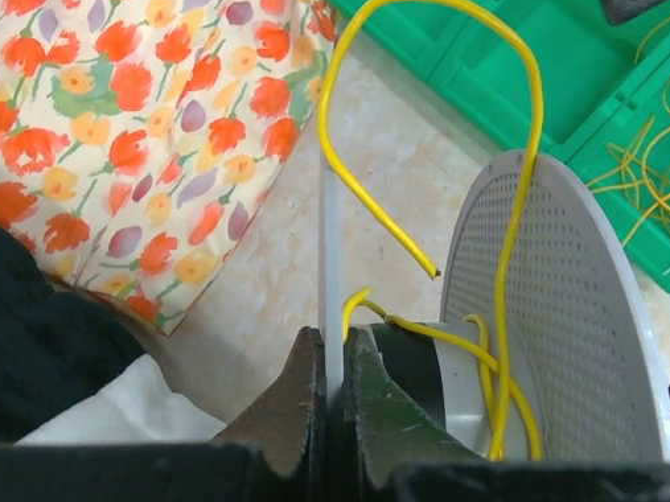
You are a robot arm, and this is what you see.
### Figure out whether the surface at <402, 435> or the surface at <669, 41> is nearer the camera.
surface at <402, 435>

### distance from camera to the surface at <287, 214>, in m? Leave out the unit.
0.450

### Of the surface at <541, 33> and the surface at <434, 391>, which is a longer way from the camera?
surface at <541, 33>

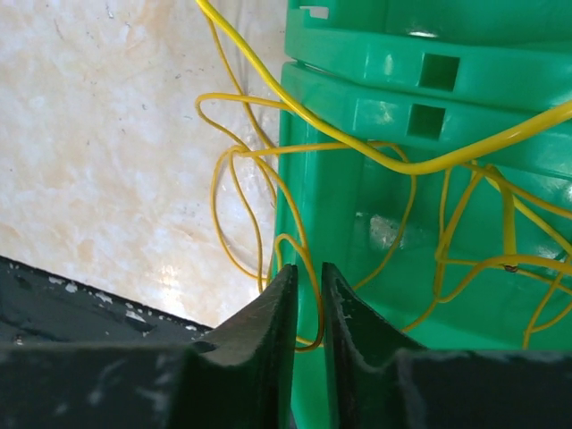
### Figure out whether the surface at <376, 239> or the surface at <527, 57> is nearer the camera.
surface at <527, 57>

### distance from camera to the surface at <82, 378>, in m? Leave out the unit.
0.033

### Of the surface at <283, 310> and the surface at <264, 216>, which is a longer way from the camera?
surface at <264, 216>

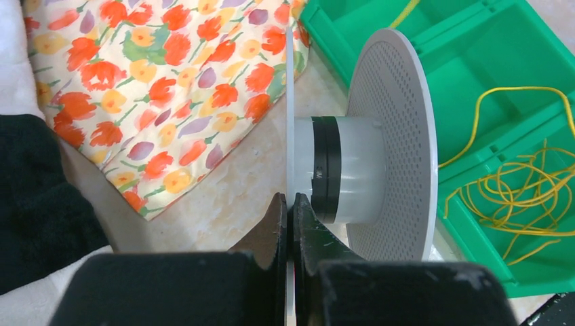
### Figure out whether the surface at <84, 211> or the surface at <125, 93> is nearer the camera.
surface at <84, 211>

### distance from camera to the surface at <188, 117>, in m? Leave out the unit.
0.336

